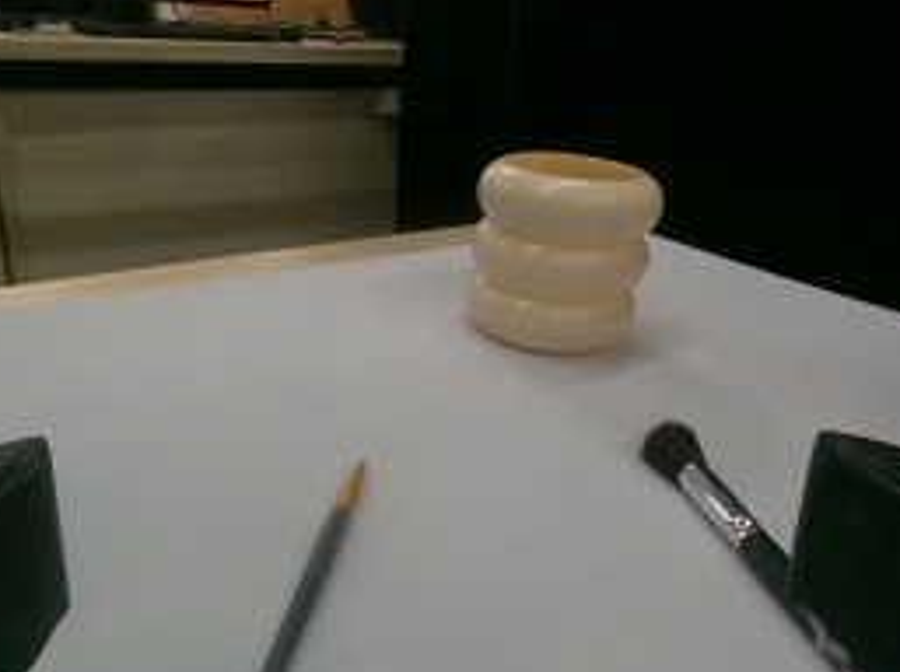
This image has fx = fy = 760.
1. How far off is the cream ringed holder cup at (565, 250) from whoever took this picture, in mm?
Maybe 413 mm.
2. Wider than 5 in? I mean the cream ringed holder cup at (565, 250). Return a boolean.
false
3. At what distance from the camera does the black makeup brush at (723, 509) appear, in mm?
Depth: 299 mm.
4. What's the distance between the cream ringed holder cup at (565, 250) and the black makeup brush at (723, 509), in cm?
I'd say 17 cm.
